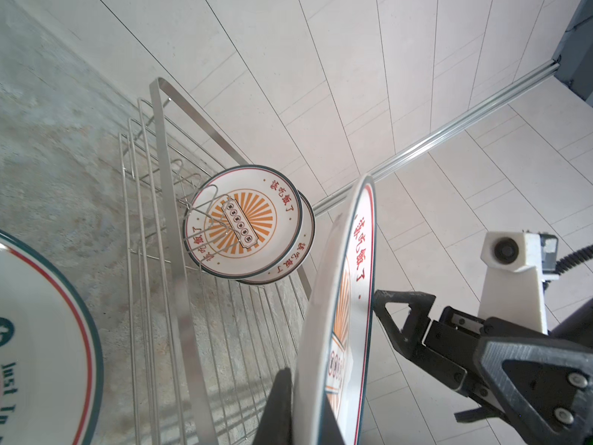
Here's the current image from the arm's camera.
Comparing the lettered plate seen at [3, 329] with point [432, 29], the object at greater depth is point [432, 29].
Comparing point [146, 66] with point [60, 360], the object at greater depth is point [146, 66].
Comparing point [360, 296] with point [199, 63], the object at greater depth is point [199, 63].
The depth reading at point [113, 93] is 41.1 centimetres.
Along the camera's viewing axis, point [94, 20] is 38.2 centimetres out.
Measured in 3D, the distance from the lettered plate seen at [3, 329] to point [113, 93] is 37.9 centimetres.
